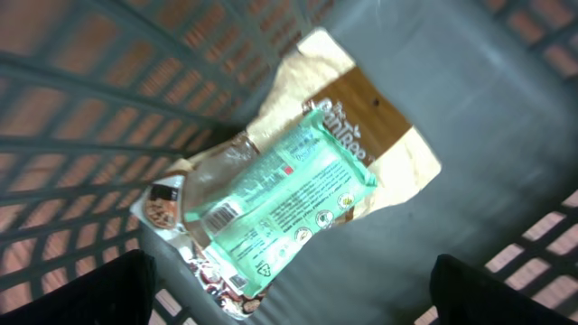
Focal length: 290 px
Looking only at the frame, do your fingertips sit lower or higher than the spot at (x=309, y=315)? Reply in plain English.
The fingertips are higher in the frame.
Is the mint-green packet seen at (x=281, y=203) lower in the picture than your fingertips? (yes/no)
No.
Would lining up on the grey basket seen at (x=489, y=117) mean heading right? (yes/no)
yes
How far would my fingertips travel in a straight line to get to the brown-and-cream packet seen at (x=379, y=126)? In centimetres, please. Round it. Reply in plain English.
The gap from the gripper tips to the brown-and-cream packet seen at (x=379, y=126) is around 16cm.
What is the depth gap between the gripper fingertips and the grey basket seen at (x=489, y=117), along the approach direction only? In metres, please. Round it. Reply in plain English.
The approach-axis offset between the TCP and the grey basket seen at (x=489, y=117) is 0.16m.
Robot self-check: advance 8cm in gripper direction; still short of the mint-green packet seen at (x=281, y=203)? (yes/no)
yes
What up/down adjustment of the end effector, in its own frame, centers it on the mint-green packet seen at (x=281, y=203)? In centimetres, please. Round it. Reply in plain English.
The TCP, moving up or down in the gripper's frame to center on the mint-green packet seen at (x=281, y=203), needs to go 5cm down.
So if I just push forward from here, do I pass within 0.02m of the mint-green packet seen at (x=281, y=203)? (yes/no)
no
